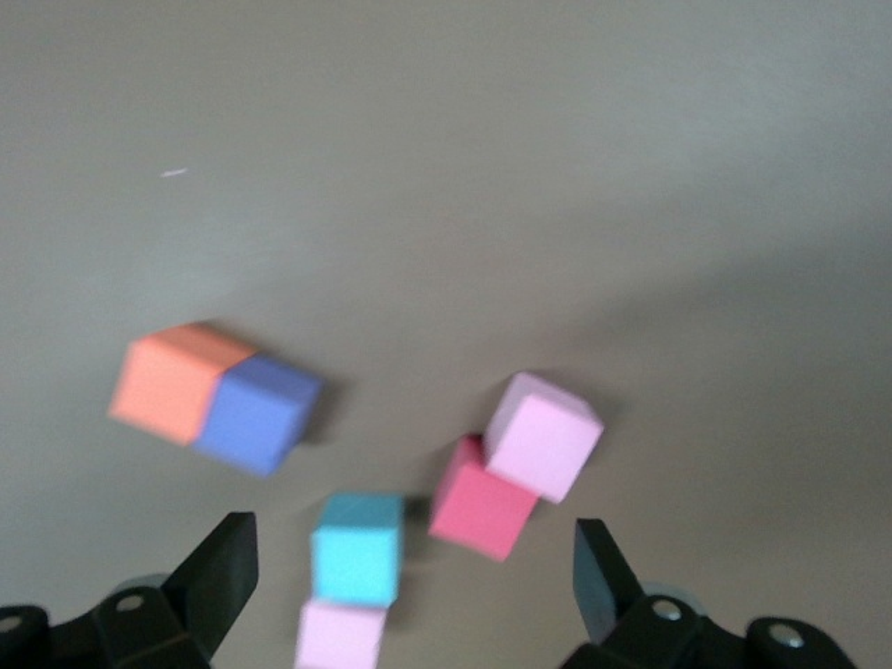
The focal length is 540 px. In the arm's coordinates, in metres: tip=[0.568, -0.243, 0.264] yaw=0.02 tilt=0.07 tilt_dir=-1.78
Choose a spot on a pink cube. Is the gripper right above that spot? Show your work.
Pink cube: pixel (339, 637)
Spot straight below the gripper: (442, 366)
Gap right in the image: about -0.082 m
Gap up in the image: about -0.197 m
Image right, in the arm's axes = (cos(yaw), sin(yaw)) = (cos(0.02), sin(0.02)) = (1.000, 0.020)
Image up, in the arm's axes = (-sin(yaw), cos(yaw)) = (-0.020, 1.000)
Move = gap right * image right + gap up * image up = -0.082 * (1.000, 0.020) + (-0.197) * (-0.020, 1.000) = (-0.078, -0.199) m
New position = tip + move = (0.568, -0.243) + (-0.078, -0.199) = (0.490, -0.442) m
Length of the move = sqrt((-0.078)^2 + (-0.199)^2) = 0.214 m
Lined up (within 0.02 m)? 0.214 >= 0.02, so no
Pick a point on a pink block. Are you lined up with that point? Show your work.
Pink block: pixel (544, 432)
Spot straight below the gripper: (442, 366)
Gap right in the image: about 0.071 m
Gap up in the image: about -0.035 m
Image right, in the arm's axes = (cos(yaw), sin(yaw)) = (cos(0.02), sin(0.02)) = (1.000, 0.020)
Image up, in the arm's axes = (-sin(yaw), cos(yaw)) = (-0.020, 1.000)
Move = gap right * image right + gap up * image up = 0.071 * (1.000, 0.020) + (-0.035) * (-0.020, 1.000) = (0.072, -0.034) m
New position = tip + move = (0.568, -0.243) + (0.072, -0.034) = (0.640, -0.277) m
Length of the move = sqrt(0.072^2 + (-0.034)^2) = 0.080 m
Lined up (within 0.02 m)? 0.080 >= 0.02, so no
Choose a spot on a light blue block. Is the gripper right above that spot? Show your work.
Light blue block: pixel (357, 535)
Spot straight below the gripper: (442, 366)
Gap right in the image: about -0.063 m
Gap up in the image: about -0.114 m
Image right, in the arm's axes = (cos(yaw), sin(yaw)) = (cos(0.02), sin(0.02)) = (1.000, 0.020)
Image up, in the arm's axes = (-sin(yaw), cos(yaw)) = (-0.020, 1.000)
Move = gap right * image right + gap up * image up = -0.063 * (1.000, 0.020) + (-0.114) * (-0.020, 1.000) = (-0.061, -0.115) m
New position = tip + move = (0.568, -0.243) + (-0.061, -0.115) = (0.507, -0.358) m
Length of the move = sqrt((-0.061)^2 + (-0.115)^2) = 0.130 m
Lined up (within 0.02 m)? 0.130 >= 0.02, so no
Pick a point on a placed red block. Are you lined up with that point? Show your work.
Placed red block: pixel (172, 372)
Spot straight below the gripper: (442, 366)
Gap right in the image: about -0.184 m
Gap up in the image: about 0.013 m
Image right, in the arm's axes = (cos(yaw), sin(yaw)) = (cos(0.02), sin(0.02)) = (1.000, 0.020)
Image up, in the arm's axes = (-sin(yaw), cos(yaw)) = (-0.020, 1.000)
Move = gap right * image right + gap up * image up = -0.184 * (1.000, 0.020) + 0.013 * (-0.020, 1.000) = (-0.184, 0.009) m
New position = tip + move = (0.568, -0.243) + (-0.184, 0.009) = (0.384, -0.234) m
Length of the move = sqrt((-0.184)^2 + 0.009^2) = 0.184 m
Lined up (within 0.02 m)? 0.184 >= 0.02, so no
